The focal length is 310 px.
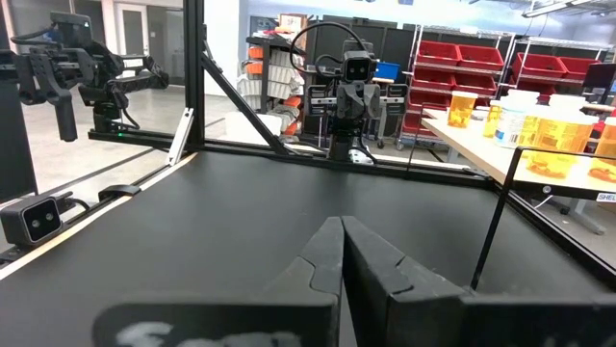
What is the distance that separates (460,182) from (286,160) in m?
0.417

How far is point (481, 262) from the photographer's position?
347mm

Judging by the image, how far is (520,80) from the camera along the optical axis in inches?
154.08

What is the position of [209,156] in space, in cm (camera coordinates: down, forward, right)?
(-4.3, 73.9, -23.8)

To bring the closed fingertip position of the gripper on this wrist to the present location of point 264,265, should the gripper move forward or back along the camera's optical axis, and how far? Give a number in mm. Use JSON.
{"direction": "forward", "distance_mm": 271}

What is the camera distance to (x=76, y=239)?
38.7 centimetres

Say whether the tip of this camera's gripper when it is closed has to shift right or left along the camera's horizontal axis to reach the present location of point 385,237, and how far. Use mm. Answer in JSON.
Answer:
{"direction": "right", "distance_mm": 106}

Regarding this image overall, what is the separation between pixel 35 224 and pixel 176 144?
1.176ft

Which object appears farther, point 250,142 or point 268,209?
point 250,142

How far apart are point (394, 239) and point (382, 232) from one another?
0.022m

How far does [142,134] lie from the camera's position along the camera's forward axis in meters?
0.805

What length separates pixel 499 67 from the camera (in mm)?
3953

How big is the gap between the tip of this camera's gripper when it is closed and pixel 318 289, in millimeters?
52

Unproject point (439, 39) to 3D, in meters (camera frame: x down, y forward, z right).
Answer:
(-1.822, 4.158, 1.746)

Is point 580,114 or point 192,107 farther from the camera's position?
point 192,107

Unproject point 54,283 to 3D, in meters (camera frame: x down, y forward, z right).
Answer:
(0.112, 0.315, -0.261)

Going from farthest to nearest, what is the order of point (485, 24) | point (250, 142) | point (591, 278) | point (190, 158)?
point (485, 24) → point (250, 142) → point (190, 158) → point (591, 278)

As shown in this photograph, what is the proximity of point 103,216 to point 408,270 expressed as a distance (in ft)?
1.634

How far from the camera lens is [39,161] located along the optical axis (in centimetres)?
271.7

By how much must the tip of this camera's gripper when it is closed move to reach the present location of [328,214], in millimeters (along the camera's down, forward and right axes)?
(49, 418, 22)

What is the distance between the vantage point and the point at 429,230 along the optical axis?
0.511 metres

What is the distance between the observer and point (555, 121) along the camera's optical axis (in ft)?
1.296

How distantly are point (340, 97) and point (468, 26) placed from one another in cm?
463.6

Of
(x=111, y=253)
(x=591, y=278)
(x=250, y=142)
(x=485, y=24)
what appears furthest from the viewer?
(x=485, y=24)

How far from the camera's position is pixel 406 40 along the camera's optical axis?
4.182 metres

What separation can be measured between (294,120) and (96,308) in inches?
114.12

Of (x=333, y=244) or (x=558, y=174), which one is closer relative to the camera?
(x=333, y=244)
